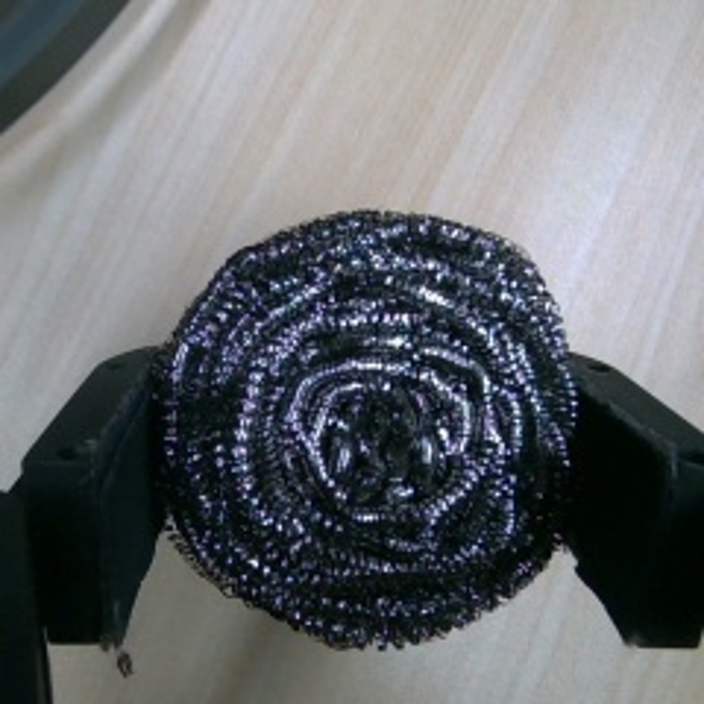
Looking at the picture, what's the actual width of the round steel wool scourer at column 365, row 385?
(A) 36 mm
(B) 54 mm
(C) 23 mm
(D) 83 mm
(B) 54 mm
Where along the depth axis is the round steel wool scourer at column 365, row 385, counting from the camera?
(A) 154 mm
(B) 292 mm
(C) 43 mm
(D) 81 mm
(D) 81 mm
